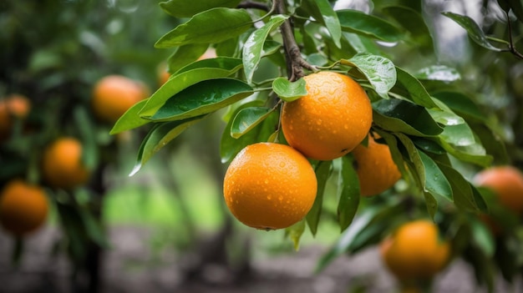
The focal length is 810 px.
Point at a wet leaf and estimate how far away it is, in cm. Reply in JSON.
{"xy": [202, 98], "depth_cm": 65.4}
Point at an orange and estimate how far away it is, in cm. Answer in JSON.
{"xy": [269, 186], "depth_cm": 64.5}
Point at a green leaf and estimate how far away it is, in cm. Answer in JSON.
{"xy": [190, 80], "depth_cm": 65.5}
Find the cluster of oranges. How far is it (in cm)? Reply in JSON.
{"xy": [313, 138], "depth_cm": 64.6}
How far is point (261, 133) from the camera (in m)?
0.737
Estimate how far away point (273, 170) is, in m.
0.642
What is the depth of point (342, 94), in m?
0.644
